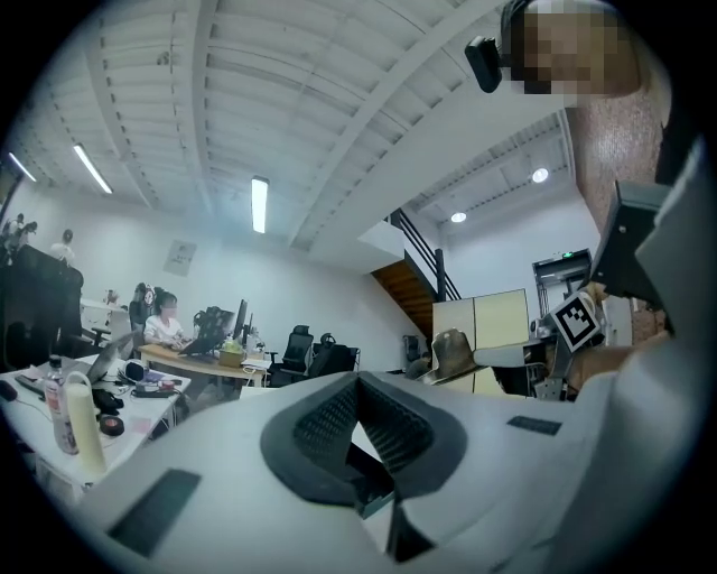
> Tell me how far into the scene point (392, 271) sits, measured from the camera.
Roughly 4.85 m.
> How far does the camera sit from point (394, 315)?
Roughly 5.59 m.
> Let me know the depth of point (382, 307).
Roughly 5.34 m.
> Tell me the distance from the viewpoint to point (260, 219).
Roughly 2.34 m.
